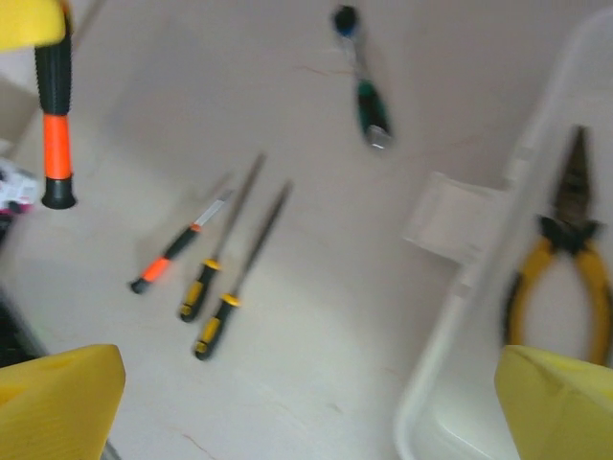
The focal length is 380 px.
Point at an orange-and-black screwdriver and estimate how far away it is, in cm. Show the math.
Position in the image: (56, 125)
Edges: (53, 44), (57, 209)
Apparent size = sqrt((57 - 53)**2 + (209 - 44)**2) = 165 px
Actual size ~ 7.7 cm
Distance = focal length * actual size / apparent size = 380 * 7.7 / 165 = 17.7 cm
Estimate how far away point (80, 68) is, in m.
0.551
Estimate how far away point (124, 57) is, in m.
0.509
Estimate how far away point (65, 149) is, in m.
0.180
